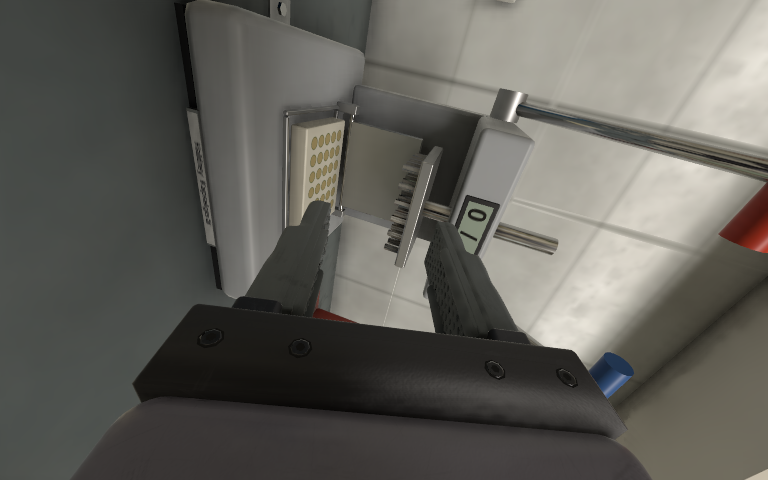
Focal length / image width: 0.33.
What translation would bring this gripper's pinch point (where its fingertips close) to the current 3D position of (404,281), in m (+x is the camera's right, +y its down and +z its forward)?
(0.049, 0.098, 0.482)

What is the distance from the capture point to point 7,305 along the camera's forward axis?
140mm

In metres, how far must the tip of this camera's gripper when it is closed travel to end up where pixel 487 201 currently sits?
0.113

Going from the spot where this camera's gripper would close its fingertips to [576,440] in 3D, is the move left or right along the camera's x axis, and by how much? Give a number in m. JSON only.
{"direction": "right", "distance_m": 0.038}

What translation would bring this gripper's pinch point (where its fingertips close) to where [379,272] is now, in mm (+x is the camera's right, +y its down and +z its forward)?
(-8, 78, 490)

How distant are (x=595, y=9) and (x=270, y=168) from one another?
1.476ft

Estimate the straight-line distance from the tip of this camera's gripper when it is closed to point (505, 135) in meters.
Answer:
0.124

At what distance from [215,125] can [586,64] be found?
1.524ft

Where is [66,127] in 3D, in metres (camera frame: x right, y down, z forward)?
(-0.160, -0.057, 0.140)

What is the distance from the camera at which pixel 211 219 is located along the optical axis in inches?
9.25

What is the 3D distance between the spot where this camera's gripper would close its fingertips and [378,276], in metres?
0.504

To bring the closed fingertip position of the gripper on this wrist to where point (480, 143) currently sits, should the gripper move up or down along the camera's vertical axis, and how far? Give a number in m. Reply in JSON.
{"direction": "up", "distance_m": 0.068}

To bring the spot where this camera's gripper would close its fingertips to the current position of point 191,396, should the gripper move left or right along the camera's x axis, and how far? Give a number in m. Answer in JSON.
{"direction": "left", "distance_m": 0.032}

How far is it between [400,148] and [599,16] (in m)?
0.322

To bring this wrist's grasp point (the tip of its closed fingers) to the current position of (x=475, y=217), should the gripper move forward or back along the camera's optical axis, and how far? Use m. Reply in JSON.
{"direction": "forward", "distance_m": 0.077}

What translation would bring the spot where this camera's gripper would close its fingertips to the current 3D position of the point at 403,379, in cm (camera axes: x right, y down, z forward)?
(0.6, 3.2, -9.7)

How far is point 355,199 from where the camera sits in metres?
0.348

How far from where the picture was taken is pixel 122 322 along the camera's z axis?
0.201 meters

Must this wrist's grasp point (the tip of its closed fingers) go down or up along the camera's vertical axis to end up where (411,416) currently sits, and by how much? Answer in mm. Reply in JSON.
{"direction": "down", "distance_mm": 37}

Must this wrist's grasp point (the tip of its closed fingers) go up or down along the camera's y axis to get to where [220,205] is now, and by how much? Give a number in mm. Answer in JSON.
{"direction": "up", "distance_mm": 25}
